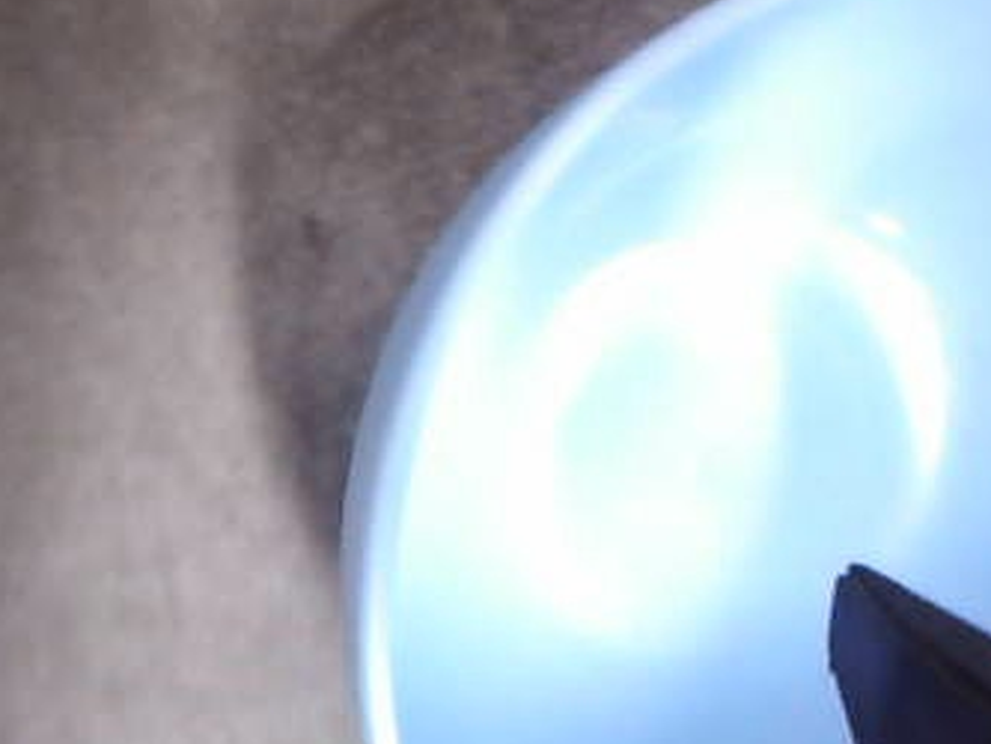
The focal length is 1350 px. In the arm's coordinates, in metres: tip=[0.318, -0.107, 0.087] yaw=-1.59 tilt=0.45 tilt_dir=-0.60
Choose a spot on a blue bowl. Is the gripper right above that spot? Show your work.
Blue bowl: at (882, 272)
Spot straight below the gripper: (228, 514)
Gap right in the image ~ 0.094 m
Gap up in the image ~ 0.033 m
Image right, in the arm's axes = (cos(yaw), sin(yaw)) = (cos(-1.59), sin(-1.59)) = (-0.019, -1.000)
Image up, in the arm's axes = (-sin(yaw), cos(yaw)) = (1.000, -0.019)
Move = gap right * image right + gap up * image up = 0.094 * (-0.019, -1.000) + 0.033 * (1.000, -0.019) = (0.031, -0.095) m
Target = tip + move = (0.318, -0.107) + (0.031, -0.095) = (0.349, -0.202) m
Length of the move = sqrt(0.031**2 + (-0.095)**2) = 0.100 m
Lined up (within 0.02 m)? 0.100 >= 0.02, so no
